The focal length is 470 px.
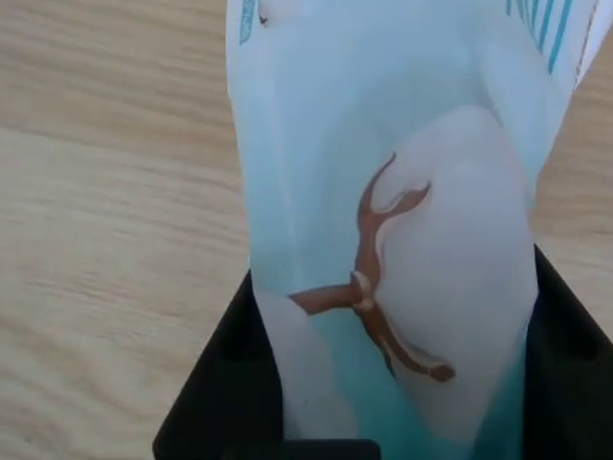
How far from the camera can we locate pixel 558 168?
0.167 meters

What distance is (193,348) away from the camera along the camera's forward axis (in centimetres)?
16.8

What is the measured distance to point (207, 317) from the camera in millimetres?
171

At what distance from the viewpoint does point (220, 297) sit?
0.173 m
